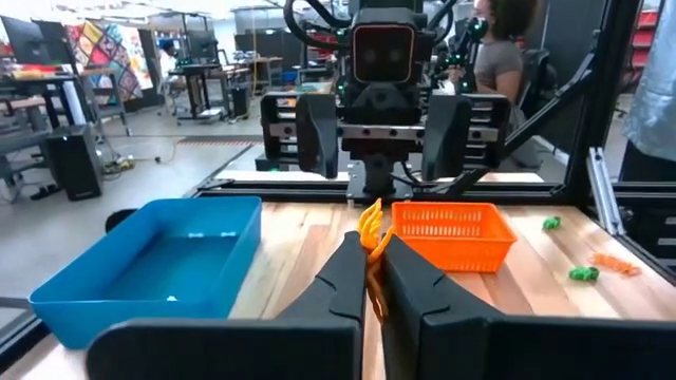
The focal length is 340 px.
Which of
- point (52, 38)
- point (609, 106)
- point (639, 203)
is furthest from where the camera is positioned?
point (52, 38)

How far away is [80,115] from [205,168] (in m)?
1.41

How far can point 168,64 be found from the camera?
5171 mm

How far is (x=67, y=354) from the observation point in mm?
351

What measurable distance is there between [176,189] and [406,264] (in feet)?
11.30

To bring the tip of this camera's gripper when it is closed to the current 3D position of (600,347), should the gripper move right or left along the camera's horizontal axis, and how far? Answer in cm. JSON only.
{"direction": "right", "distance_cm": 1.8}

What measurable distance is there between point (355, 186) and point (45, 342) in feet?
1.67

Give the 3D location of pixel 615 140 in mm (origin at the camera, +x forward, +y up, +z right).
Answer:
(3088, 474, 2509)

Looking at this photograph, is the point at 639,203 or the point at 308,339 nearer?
the point at 308,339

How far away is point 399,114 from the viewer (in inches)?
10.27

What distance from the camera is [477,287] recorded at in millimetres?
426

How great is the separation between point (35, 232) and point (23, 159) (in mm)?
1575

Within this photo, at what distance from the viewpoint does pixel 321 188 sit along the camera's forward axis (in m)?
0.73

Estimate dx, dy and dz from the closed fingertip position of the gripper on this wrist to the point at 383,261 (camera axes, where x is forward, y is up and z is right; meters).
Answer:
(-0.023, 0.002, 0.001)

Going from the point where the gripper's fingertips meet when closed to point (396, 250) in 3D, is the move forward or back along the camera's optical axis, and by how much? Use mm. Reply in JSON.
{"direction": "back", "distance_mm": 20}

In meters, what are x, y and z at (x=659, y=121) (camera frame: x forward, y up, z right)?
(2.082, 0.436, 1.962)

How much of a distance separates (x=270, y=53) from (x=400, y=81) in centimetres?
549.4

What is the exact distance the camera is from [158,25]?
487.2 cm

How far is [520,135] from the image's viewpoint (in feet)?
1.95

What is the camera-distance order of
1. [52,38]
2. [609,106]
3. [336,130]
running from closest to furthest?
[336,130], [609,106], [52,38]

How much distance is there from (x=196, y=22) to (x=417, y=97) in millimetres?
5689

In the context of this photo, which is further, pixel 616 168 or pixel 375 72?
pixel 616 168

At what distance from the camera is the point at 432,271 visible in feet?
0.26

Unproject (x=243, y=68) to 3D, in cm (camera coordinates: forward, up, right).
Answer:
(517.1, 189.3, -146.8)

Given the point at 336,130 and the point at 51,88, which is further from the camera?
the point at 51,88

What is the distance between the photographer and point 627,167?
95.35 inches

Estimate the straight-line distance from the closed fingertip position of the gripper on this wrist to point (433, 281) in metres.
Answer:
0.04
